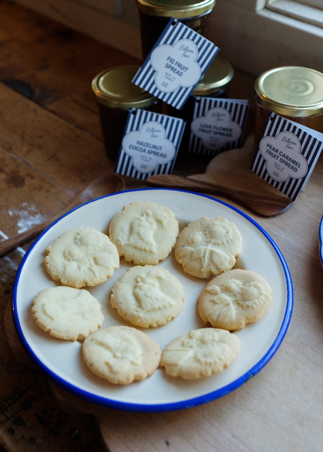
Can you tell how far the jar of fruit spread at pixel [119, 103] is from the camera (centimetres)? Tell me briefly.
Maybe 61.9 cm.

Can you tell how far the white enamel plate at pixel [189, 317] is from the camera (centimetres)? Tell me briefly.
Maybe 52.0 cm.

Can you tell how far the shortbread cookie at pixel [121, 354] is from the camera (centimetres)? Tell me briefly.
Maybe 47.2 cm.

Can you tell how far the wooden spoon at pixel [232, 182] is from the camera (centimetres)? Tell me briefly.
Maybe 62.9 cm.

